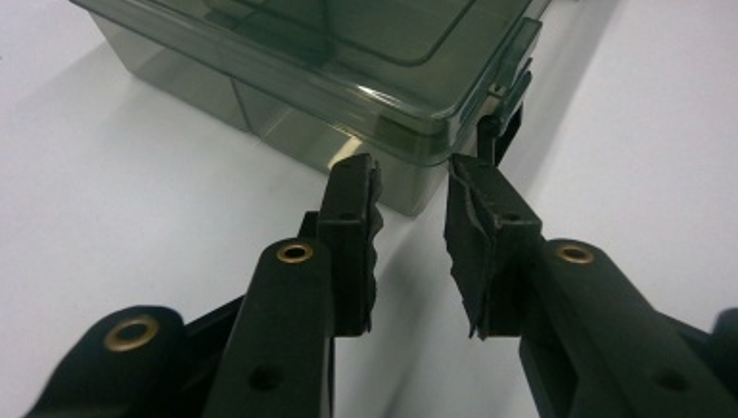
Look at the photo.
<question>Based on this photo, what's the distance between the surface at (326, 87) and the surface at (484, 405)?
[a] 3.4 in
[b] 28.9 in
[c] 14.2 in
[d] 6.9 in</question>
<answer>a</answer>
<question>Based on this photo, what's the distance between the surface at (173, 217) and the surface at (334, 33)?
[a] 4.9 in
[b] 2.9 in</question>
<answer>b</answer>
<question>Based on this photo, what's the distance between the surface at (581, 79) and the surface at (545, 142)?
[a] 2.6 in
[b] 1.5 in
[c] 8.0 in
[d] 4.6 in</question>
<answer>b</answer>
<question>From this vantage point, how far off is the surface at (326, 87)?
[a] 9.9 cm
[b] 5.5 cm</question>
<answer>a</answer>
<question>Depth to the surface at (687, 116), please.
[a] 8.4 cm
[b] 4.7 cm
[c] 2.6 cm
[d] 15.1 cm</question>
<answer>d</answer>
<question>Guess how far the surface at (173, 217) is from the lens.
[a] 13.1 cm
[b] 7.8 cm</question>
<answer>a</answer>
